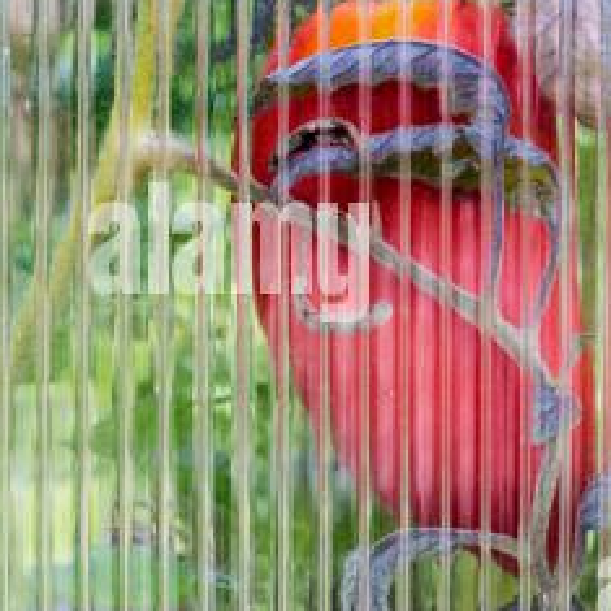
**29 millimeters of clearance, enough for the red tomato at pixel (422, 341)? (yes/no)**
no

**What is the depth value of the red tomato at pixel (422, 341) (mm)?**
391 millimeters

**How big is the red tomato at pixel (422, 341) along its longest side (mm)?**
100 millimeters

